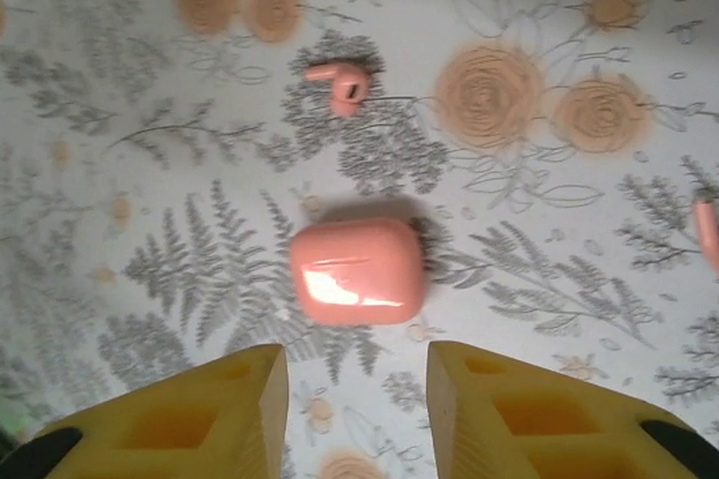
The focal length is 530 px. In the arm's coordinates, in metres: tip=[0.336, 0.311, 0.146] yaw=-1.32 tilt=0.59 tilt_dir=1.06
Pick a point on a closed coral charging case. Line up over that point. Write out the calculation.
Closed coral charging case: at (358, 270)
Spot straight below the gripper: (496, 239)
Error right in the image ~ -0.052 m
Error up in the image ~ -0.013 m
Image right, in the arm's axes = (cos(yaw), sin(yaw)) = (cos(-1.32), sin(-1.32)) = (0.248, -0.969)
Image up, in the arm's axes = (-sin(yaw), cos(yaw)) = (0.969, 0.248)
Move = error right * image right + error up * image up = -0.052 * (0.248, -0.969) + (-0.013) * (0.969, 0.248) = (-0.025, 0.047) m
Target = tip + move = (0.336, 0.311) + (-0.025, 0.047) = (0.311, 0.358) m
Length of the move = sqrt((-0.025)**2 + 0.047**2) = 0.053 m
Lined up to begin with (within 0.02 m)? 0.053 >= 0.02, so no
